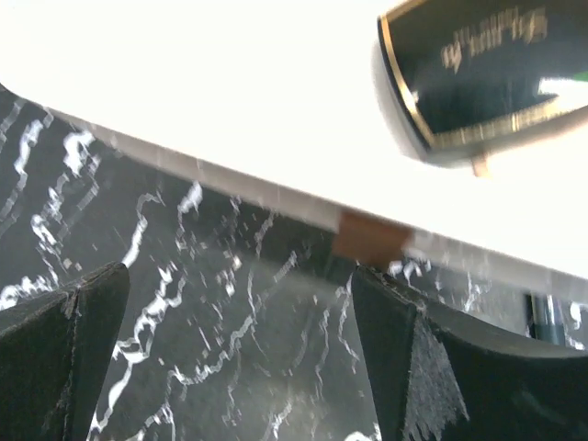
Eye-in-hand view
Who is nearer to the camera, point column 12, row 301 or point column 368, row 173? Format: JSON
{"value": "point column 368, row 173"}
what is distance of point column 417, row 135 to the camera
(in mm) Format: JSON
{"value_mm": 143}
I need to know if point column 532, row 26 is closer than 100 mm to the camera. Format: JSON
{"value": false}
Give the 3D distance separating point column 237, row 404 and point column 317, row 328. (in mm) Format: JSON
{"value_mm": 86}
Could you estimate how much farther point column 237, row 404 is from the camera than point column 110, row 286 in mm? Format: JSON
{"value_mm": 180}
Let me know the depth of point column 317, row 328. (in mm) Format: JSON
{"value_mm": 311}
